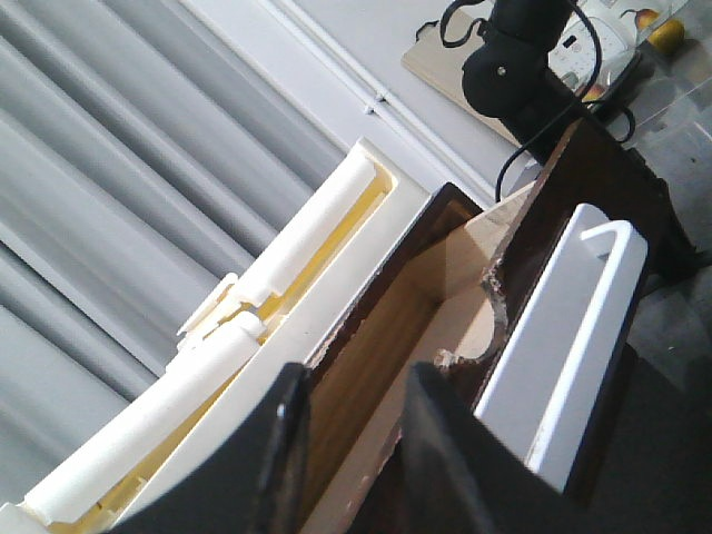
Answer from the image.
the depth at the point at [389, 476]?
a. 19 cm
b. 9 cm
a. 19 cm

If I'm looking through this camera, how far away is the point at [433, 480]?
a. 5 cm
b. 10 cm
b. 10 cm

How big is the depth gap between the point at [283, 76] and the point at [544, 372]?
a. 88 cm
b. 181 cm
c. 374 cm
a. 88 cm

Is the point at [524, 215] more than 19 cm from where the picture was taken?
a. No
b. Yes
b. Yes

What is the direct line distance between the point at [433, 480] and the point at [544, 372]?
a. 15 cm
b. 21 cm
c. 31 cm
a. 15 cm

Compute the depth of the point at [307, 299] in camera coordinates.
a. 35 cm
b. 19 cm
c. 64 cm
a. 35 cm

How far back from the lens is the point at [10, 381]?
a. 73 cm
b. 132 cm
c. 240 cm
d. 436 cm
a. 73 cm

